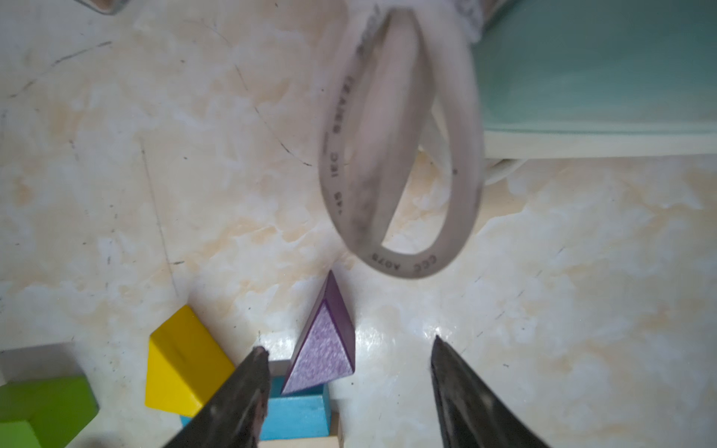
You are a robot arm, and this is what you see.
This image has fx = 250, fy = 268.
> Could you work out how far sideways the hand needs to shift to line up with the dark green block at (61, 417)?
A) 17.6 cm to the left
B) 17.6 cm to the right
A
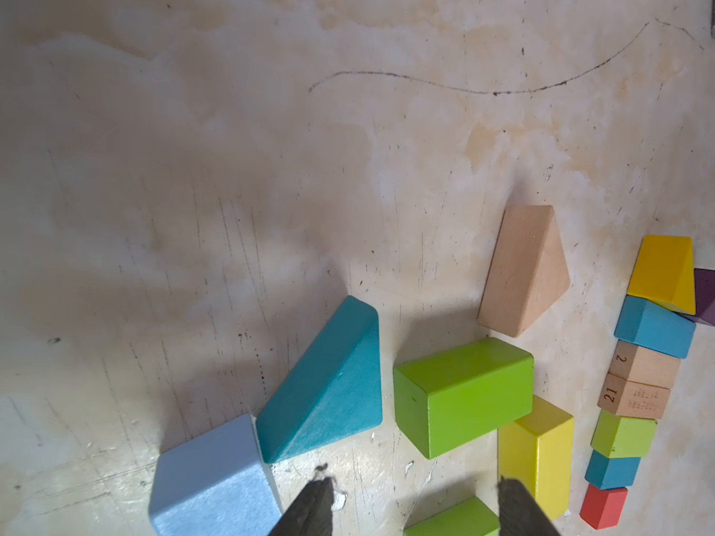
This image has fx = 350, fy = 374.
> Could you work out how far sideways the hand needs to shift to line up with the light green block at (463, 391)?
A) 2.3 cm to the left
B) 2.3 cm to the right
B
